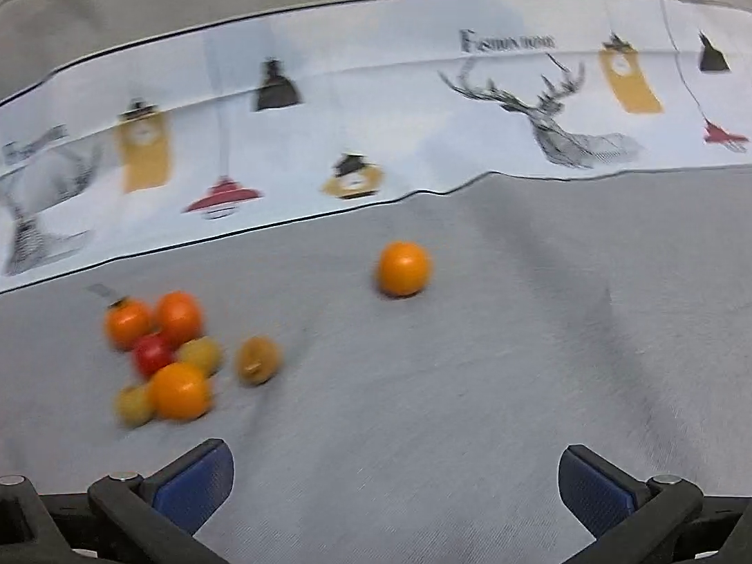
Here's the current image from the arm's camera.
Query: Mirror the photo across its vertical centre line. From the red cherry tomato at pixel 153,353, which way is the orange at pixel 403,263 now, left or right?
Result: left
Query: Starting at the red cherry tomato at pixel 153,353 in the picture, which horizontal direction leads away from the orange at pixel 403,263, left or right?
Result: left
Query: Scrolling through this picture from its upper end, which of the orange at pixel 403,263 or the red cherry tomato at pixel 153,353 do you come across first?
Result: the orange
